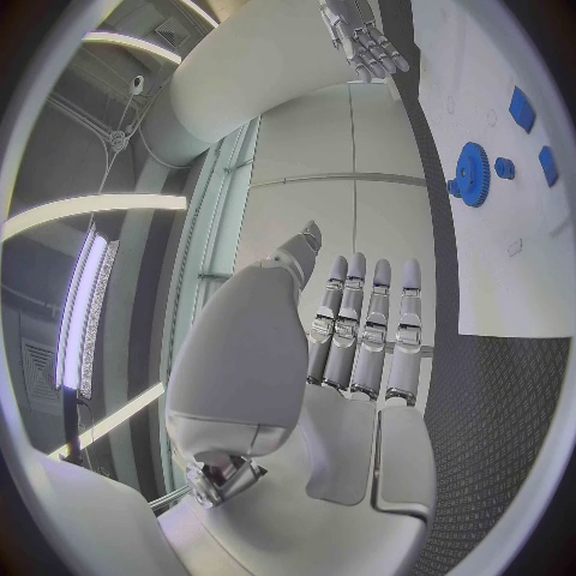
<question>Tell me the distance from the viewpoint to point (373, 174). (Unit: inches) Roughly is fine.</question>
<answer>31 in</answer>
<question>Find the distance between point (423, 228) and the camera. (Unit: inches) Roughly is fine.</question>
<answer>26 in</answer>
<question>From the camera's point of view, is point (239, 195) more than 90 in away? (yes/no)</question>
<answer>No</answer>
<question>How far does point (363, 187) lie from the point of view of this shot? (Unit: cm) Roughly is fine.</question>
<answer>81 cm</answer>
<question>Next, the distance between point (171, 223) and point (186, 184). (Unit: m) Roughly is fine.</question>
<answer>0.43 m</answer>
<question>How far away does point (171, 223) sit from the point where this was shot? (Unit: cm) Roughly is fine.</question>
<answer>159 cm</answer>
